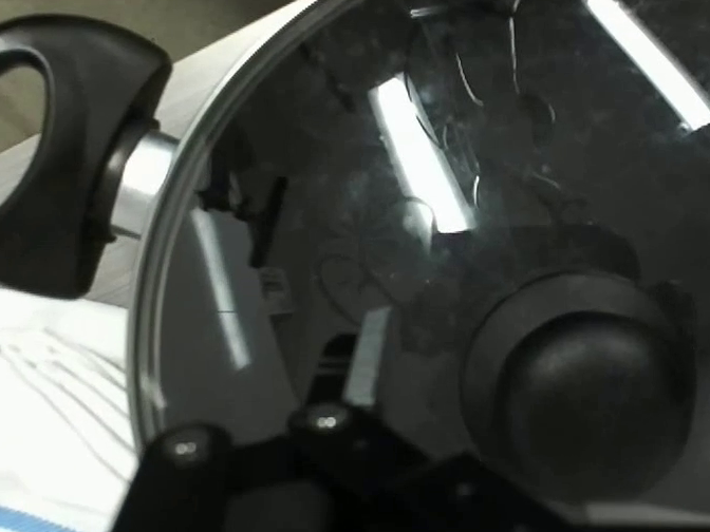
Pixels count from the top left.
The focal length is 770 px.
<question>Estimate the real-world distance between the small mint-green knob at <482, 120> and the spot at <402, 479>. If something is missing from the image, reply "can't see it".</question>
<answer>can't see it</answer>
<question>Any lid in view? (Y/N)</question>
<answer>Y</answer>
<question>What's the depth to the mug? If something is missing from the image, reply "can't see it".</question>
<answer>can't see it</answer>
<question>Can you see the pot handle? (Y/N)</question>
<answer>Y</answer>
